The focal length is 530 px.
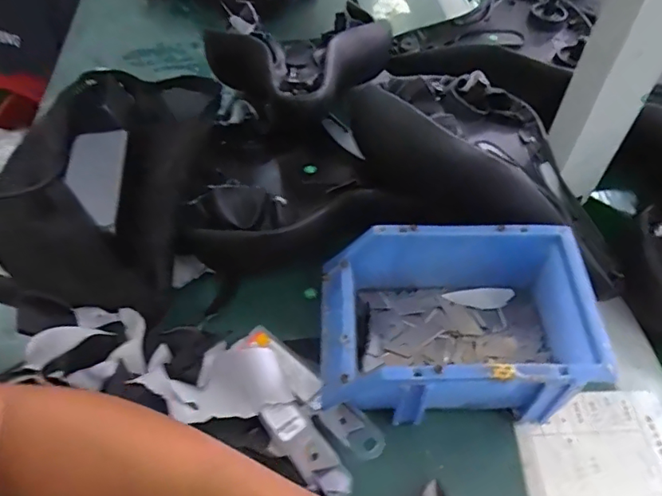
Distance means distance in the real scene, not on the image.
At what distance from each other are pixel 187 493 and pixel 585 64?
1.287 ft

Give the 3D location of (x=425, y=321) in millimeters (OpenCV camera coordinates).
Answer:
(74, 58, 410)

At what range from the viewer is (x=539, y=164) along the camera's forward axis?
0.451m

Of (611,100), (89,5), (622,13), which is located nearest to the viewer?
(622,13)

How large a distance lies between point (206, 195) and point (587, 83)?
0.299m

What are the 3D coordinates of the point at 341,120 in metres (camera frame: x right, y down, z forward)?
(0.010, -0.113, 0.466)

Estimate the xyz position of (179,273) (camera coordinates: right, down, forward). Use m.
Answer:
(-0.129, 0.021, 0.446)

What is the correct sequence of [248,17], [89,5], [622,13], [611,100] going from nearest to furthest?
[622,13] → [611,100] → [248,17] → [89,5]

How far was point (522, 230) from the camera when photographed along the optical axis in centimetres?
37.6

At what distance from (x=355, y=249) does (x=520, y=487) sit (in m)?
0.194

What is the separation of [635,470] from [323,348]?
0.223 m

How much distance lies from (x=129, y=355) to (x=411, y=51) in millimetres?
436

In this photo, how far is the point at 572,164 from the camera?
1.427ft

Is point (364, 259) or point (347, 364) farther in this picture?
point (364, 259)

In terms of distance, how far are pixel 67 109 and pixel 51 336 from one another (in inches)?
8.98

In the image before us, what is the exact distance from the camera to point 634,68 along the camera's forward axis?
14.46 inches

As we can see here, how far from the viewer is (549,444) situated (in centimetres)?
35.9

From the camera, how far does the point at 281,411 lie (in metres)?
0.354

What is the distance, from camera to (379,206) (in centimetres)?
42.9

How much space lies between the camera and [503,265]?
40.8 cm

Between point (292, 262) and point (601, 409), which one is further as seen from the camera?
point (292, 262)

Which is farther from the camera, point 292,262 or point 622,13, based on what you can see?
point 292,262

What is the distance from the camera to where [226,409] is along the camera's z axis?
0.360 metres
